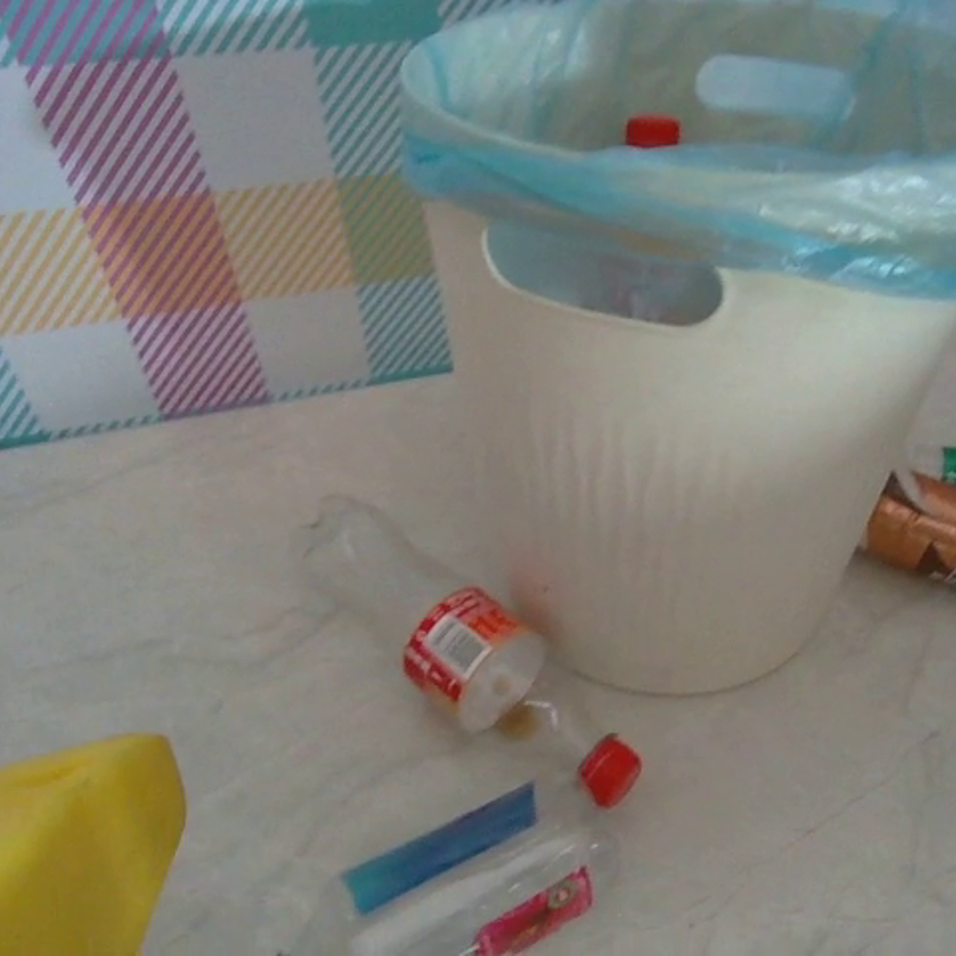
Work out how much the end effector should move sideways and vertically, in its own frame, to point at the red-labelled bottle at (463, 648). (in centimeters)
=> Go 5.2 centimeters to the left and 17.4 centimeters down.
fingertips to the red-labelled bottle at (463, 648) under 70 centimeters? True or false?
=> true
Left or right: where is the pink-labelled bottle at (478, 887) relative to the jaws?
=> Left.
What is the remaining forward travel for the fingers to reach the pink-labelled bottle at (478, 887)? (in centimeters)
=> 14.7 centimeters ahead.
